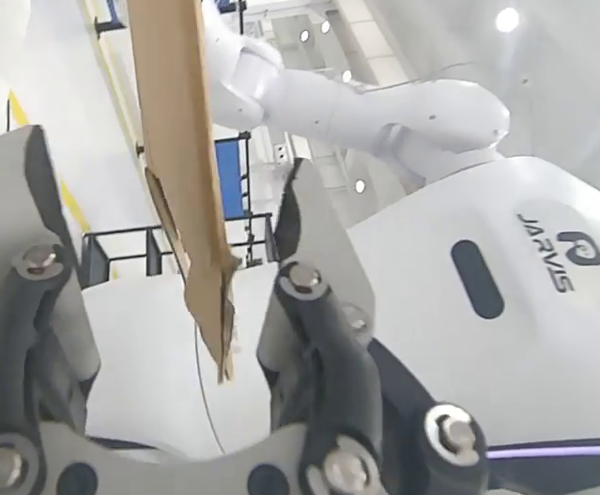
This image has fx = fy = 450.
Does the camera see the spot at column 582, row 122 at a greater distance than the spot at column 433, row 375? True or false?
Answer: True
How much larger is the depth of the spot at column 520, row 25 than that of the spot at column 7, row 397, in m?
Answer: 4.59
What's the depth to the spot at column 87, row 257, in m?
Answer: 2.41
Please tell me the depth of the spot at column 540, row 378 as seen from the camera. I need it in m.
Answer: 0.40
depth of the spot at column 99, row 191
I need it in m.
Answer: 2.79
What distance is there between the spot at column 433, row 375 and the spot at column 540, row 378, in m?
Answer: 0.07
